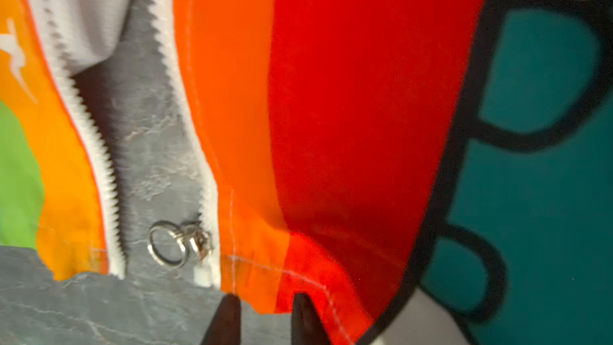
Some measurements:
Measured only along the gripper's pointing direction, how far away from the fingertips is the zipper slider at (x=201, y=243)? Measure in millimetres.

41 mm

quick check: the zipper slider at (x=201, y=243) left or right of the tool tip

left

